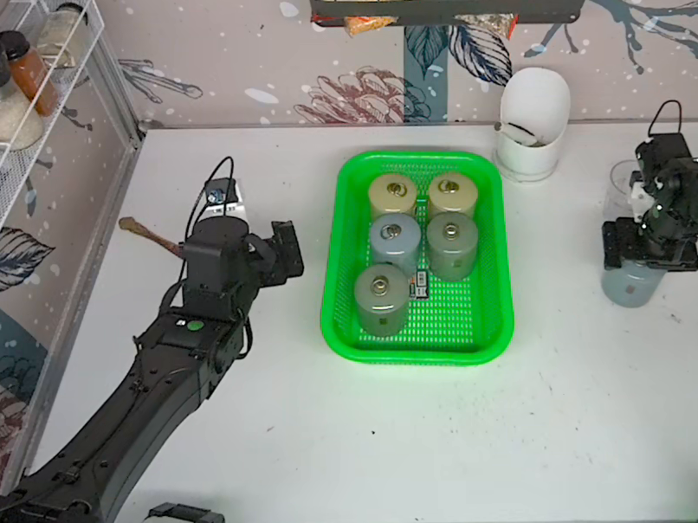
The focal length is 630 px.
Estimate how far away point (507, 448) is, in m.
0.85
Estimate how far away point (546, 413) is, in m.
0.88
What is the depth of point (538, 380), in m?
0.91
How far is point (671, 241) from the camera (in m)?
0.82
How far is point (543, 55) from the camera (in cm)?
117.7
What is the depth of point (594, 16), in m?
1.11
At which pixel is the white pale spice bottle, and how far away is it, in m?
(60, 35), 0.861 m
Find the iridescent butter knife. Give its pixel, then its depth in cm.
(125, 222), 109.4 cm
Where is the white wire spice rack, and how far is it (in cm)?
(13, 83), 73.8 cm
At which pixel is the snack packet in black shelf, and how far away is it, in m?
(503, 23), 0.911 m
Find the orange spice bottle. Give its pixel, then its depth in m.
(28, 68), 0.765 m
